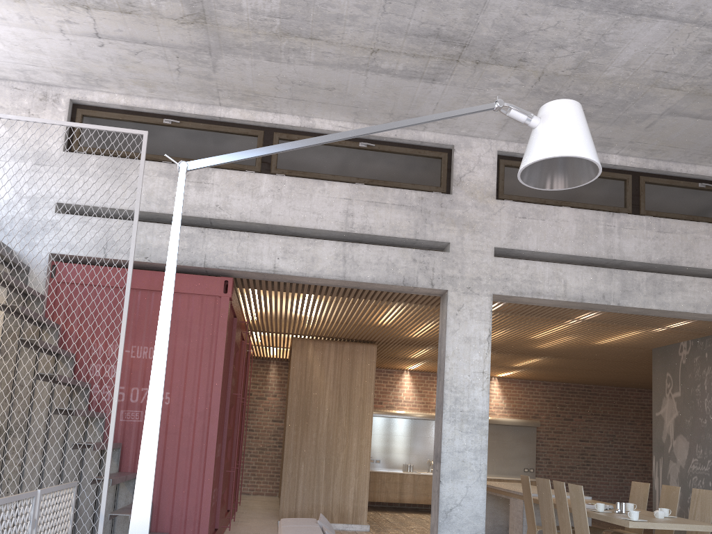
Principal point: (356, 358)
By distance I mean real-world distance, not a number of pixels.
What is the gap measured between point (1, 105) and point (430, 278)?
5.00m

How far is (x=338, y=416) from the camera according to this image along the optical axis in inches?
413

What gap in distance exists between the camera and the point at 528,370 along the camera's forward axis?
13.4 metres

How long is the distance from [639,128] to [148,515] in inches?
262

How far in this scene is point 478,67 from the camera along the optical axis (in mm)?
5866

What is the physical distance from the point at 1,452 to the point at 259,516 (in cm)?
505

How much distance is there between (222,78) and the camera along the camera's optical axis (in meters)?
6.32

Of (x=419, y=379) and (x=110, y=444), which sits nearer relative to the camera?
(x=110, y=444)

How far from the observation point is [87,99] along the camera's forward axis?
21.9 ft

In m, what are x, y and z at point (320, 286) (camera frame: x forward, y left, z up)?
(7.15, 0.42, 0.84)

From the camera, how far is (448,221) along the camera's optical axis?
23.0 ft

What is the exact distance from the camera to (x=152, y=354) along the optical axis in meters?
6.54

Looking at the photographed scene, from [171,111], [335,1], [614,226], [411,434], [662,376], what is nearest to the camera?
[335,1]

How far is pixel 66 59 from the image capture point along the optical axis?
6157 mm

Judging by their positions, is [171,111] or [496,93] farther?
[171,111]

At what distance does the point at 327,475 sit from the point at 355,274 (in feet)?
15.1

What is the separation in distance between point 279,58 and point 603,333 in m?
5.80

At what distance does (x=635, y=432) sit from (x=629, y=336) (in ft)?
24.5

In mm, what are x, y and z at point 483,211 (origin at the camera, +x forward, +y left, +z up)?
(7090, -1484, 1719)

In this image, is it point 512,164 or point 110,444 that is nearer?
point 110,444

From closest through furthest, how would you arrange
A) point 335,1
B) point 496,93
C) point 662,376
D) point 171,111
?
point 335,1 → point 496,93 → point 171,111 → point 662,376

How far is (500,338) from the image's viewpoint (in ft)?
32.1

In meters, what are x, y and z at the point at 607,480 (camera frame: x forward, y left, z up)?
(15.11, -6.23, -3.02)
